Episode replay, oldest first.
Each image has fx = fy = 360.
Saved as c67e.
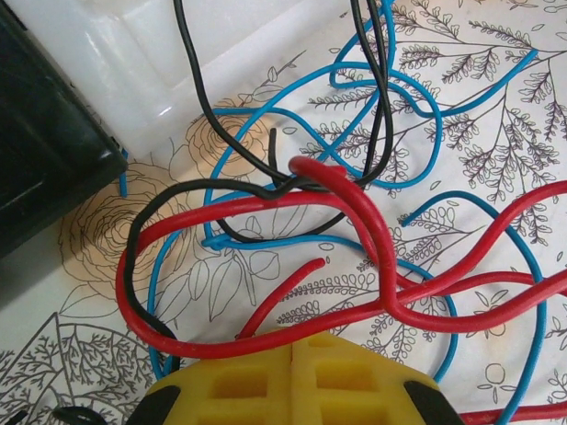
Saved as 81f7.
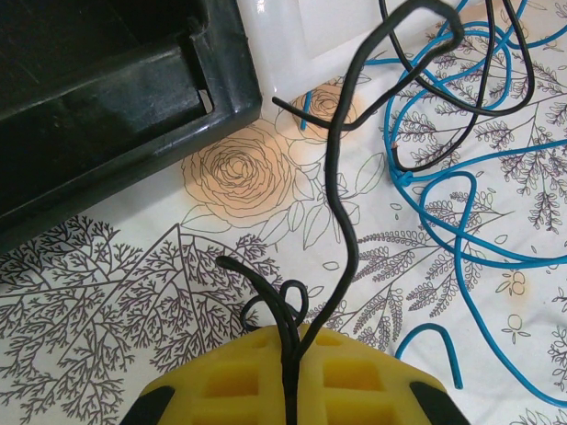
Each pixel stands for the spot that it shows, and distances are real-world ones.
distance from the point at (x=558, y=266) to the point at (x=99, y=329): 16.5 cm
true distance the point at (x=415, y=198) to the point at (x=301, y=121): 5.2 cm
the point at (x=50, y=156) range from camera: 7.6 cm
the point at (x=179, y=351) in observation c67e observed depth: 7.0 cm
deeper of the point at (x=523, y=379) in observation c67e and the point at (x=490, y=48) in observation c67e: The point at (x=490, y=48) in observation c67e
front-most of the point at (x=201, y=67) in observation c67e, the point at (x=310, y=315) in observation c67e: The point at (x=201, y=67) in observation c67e
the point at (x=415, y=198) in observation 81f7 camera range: 13.5 cm
